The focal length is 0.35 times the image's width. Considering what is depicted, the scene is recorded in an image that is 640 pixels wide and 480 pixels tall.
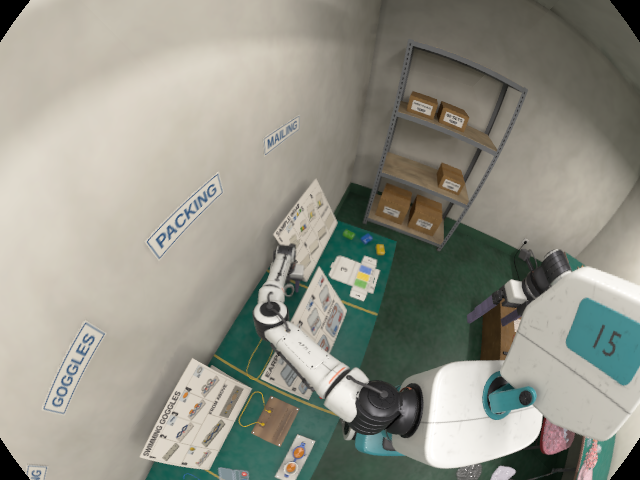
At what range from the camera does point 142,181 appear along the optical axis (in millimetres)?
323

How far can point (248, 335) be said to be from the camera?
85.6 cm

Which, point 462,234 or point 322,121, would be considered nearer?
point 322,121

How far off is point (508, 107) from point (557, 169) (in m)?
0.870

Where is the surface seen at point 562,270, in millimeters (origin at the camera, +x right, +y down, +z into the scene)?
(466, 59, 252)

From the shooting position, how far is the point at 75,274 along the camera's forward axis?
219 mm

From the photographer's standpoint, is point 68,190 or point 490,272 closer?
point 68,190

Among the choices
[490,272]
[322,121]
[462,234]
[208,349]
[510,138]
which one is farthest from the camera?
[462,234]

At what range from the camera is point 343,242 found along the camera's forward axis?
3.974ft

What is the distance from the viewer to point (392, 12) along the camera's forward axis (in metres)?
1.112

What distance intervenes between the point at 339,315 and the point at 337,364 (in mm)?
515

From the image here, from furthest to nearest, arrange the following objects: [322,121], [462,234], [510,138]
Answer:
[462,234] > [510,138] > [322,121]

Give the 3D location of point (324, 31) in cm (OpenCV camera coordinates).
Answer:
(1.9, -86.9, 66.2)

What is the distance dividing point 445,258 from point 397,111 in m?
1.551

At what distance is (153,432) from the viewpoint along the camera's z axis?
360 mm

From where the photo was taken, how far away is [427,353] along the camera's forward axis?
1.515 meters

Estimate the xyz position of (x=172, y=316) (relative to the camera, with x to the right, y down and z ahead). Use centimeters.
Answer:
(-41.0, 21.2, 51.3)

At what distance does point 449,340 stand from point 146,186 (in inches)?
83.69

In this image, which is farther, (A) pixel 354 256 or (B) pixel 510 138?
(B) pixel 510 138

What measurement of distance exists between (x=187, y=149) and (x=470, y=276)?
2.538m

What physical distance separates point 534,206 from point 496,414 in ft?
8.559

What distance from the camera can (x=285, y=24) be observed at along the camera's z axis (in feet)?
1.506

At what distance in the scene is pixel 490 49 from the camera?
3.221ft
